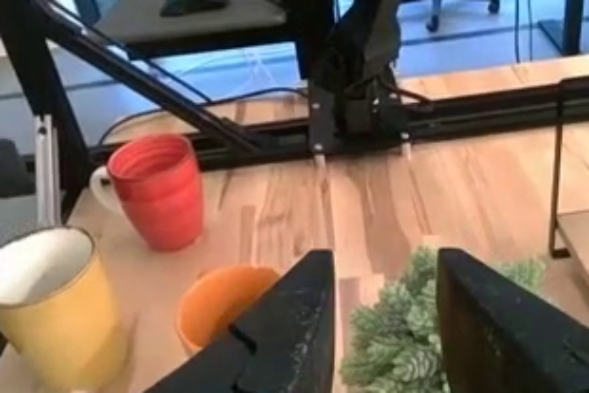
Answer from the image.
Give me the longest visible dimension of the yellowish mug. Give it in mm.
The actual length of the yellowish mug is close to 141 millimetres.
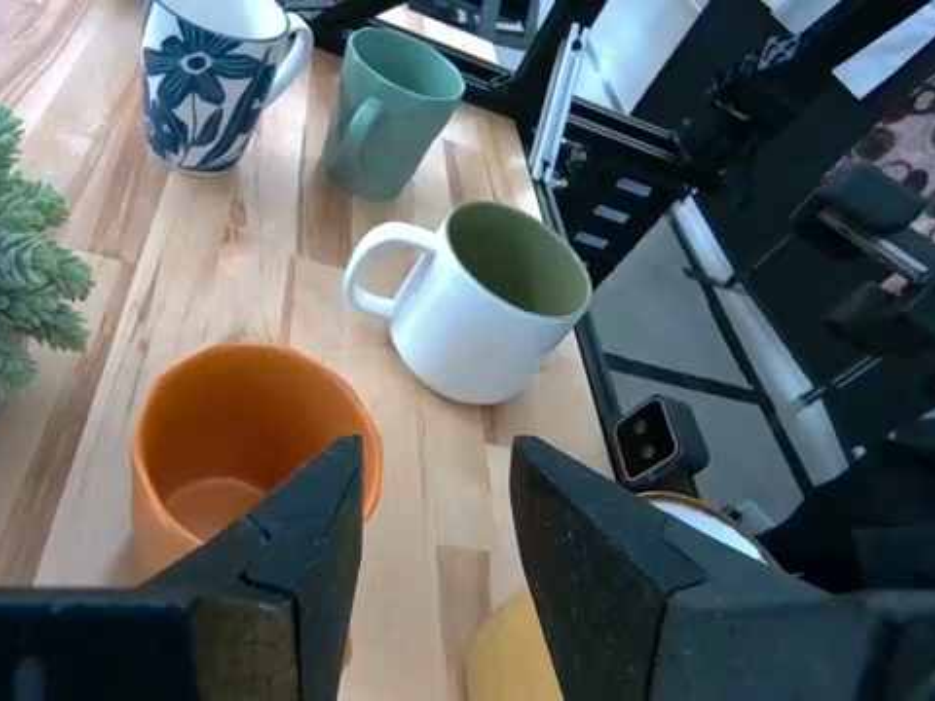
Give me the longest visible dimension of the green mug at <388, 108>. Give it in mm.
The actual length of the green mug at <388, 108> is close to 124 millimetres.
